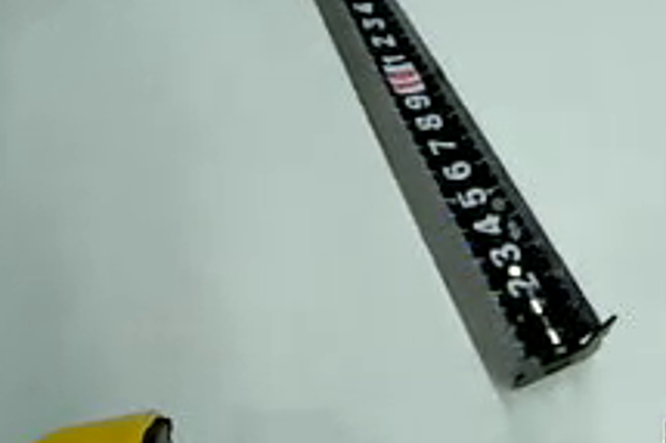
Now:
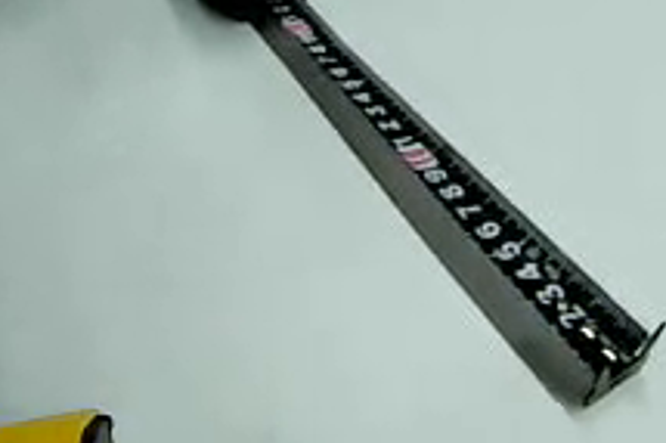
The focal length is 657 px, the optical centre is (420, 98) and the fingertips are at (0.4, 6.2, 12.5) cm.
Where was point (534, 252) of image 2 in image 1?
[500, 204]
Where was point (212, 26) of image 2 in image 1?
out of view
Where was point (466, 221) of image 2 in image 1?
[435, 157]
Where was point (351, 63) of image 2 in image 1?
out of view
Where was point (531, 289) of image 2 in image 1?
[485, 246]
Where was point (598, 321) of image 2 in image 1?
[550, 296]
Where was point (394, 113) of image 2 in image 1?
[393, 28]
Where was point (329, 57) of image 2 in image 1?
out of view
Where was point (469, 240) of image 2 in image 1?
[432, 179]
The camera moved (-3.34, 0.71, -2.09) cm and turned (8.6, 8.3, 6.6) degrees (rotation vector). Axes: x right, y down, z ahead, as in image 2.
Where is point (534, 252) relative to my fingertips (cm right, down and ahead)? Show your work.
Match in image 1: (500, 204)
Lens distortion: small
Without the rotation = (500, 204) rotated by (-8.6, -8.3, -6.6) degrees = (423, 302)
Shift in x = 423 - 534 = -111 px
Pixels from centre = 423 - 420 = 3 px
Depth = (focal length * move right - pixels from centre * move ahead) / shift = (657 * (-3.34) - 3 * (-2.09)) / (-111) = (-2194.38 - (-6.27)) / (-111) = -2188.11 / (-111) = 19.7 cm
Right of the camera = (x - centre x) * depth / focal length = (534 - 420) * 19.7 / 657 = 3.4 cm
Down from the camera = (y - centre y) * depth / focal length = (252 - 98) * 19.7 / 657 = 4.6 cm
From the fingertips = (right, down, depth) - fingertips = (3.4, 4.6, 19.7) - (0.4, 6.2, 12.5) = (3.0, -1.6, 7.2) cm
Would the fingertips close on that exact spot? no
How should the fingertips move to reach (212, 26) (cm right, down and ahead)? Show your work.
Match in image 1: out of view, so can't triangulate
Depth by eye: about 31.0 cm
Right of the camera: about -10.2 cm
Down from the camera: about -3.5 cm
From the fingertips = (right, down, depth) - fingertips = (-10.2, -3.5, 31.0) - (0.4, 6.2, 12.5) = (-10.6, -9.7, 18.5) cm
Would the fingertips close on that exact spot? no
